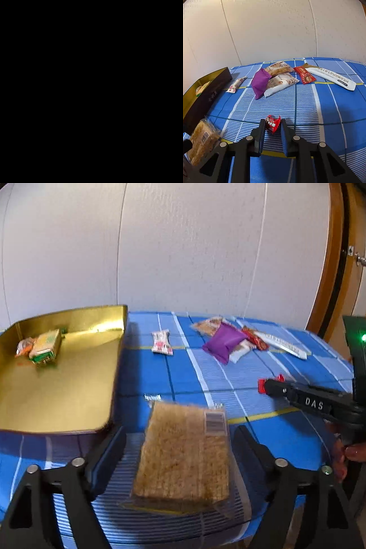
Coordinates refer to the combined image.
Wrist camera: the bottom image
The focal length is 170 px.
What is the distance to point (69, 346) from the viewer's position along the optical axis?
0.860 ft

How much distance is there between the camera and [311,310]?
574mm

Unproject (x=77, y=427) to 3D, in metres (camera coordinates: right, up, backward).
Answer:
(-0.108, -0.061, -0.144)

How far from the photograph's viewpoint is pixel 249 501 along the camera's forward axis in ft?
0.333

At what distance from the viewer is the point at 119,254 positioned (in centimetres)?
35.2

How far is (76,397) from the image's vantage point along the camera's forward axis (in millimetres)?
176

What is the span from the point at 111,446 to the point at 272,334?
460 millimetres

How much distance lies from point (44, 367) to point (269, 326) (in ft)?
1.833

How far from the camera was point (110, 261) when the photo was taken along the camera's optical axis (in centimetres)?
35.6

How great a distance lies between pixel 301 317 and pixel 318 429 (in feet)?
1.964

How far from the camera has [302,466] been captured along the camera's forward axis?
12.6 centimetres

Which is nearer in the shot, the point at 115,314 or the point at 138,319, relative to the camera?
the point at 115,314

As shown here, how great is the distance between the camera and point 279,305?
0.534 metres

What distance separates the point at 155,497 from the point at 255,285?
1.900 ft

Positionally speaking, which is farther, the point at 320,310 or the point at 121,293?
the point at 320,310

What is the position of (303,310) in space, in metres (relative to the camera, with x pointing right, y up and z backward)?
(0.500, 0.242, -0.568)

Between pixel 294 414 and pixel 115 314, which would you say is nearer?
pixel 294 414
